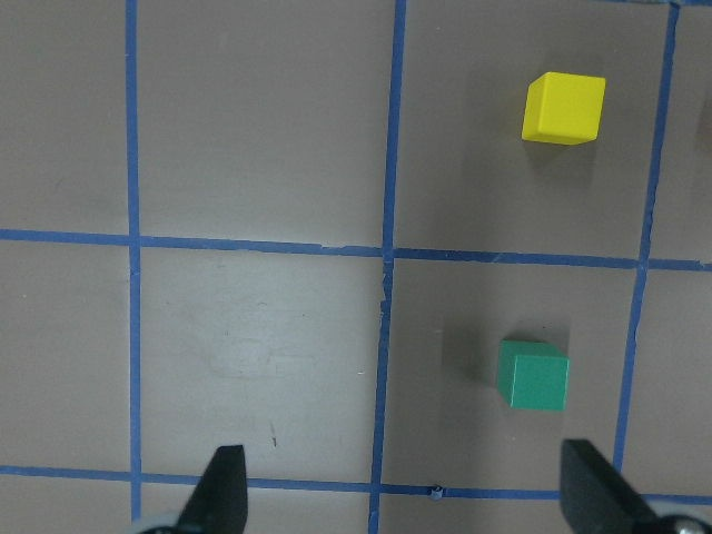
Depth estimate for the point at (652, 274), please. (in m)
0.493
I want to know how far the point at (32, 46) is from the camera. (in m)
0.466
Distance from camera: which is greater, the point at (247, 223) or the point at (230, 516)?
point at (247, 223)
